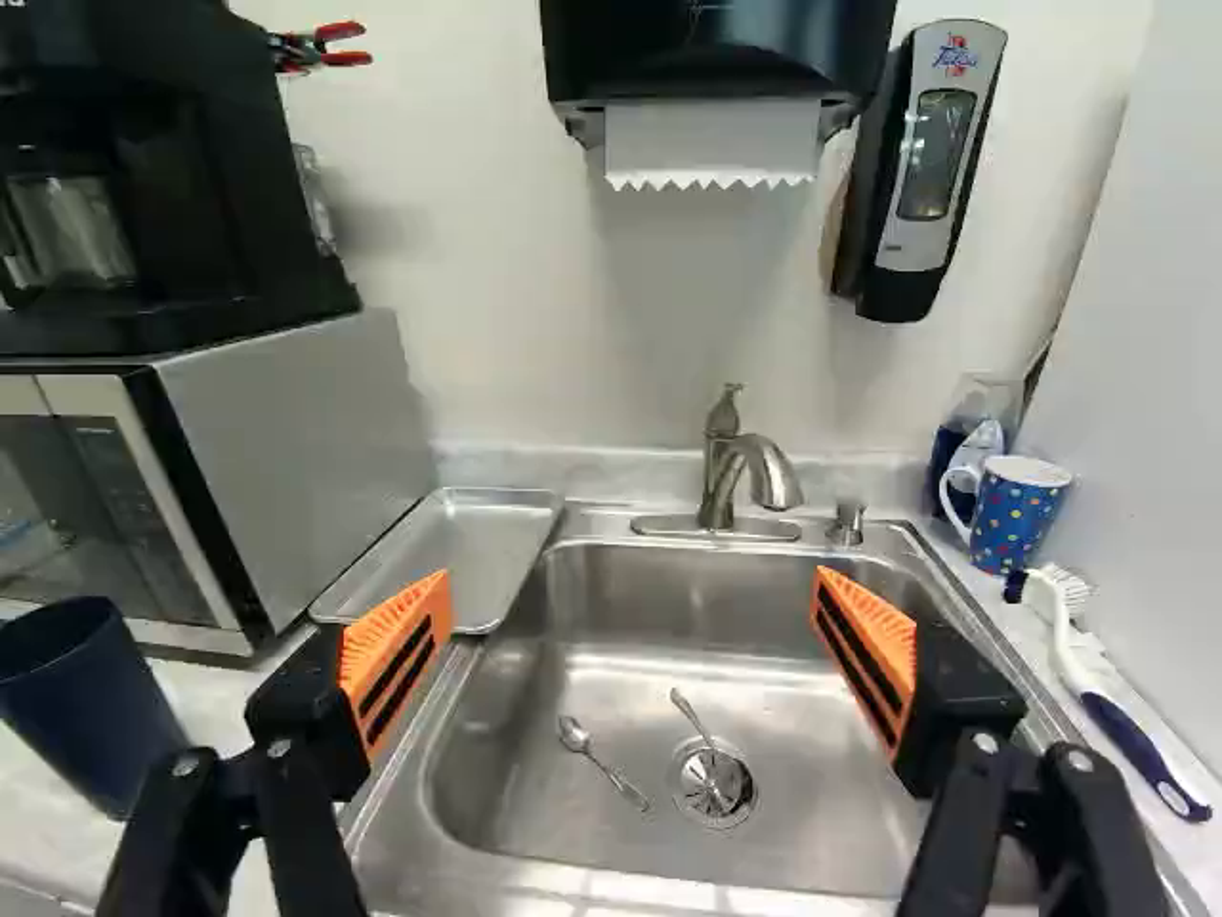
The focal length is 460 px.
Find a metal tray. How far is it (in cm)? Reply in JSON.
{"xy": [485, 533], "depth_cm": 71.2}
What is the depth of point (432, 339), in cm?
73.6
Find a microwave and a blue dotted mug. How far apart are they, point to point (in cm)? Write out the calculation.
Microwave: pixel (201, 488), depth ~ 39.8 cm
Blue dotted mug: pixel (1020, 491), depth ~ 54.3 cm
Offset in the image plane ~ 84.8 cm
Depth offset = 54.3 - 39.8 = 14.5 cm
Distance = sqrt(offset in the image plane**2 + depth offset**2) = sqrt(84.8**2 + 14.5**2) = 86.0 cm
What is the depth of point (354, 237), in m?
0.676
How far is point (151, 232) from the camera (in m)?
0.432
